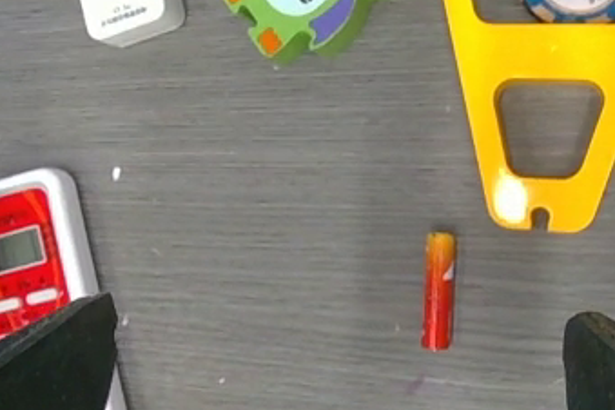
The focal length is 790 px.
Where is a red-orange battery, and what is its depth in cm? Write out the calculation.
Location: (439, 242)
Opposite edges: (436, 349), (442, 233)
Apparent size = √((442 - 436)² + (349 - 233)²) = 116 px
Real size ≈ 4.3 cm
Distance from the camera = focal length · real size / apparent size = 790 · 4.3 / 116 = 29.3 cm
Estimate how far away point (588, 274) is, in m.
0.28
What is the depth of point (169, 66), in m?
0.32
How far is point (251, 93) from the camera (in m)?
0.31
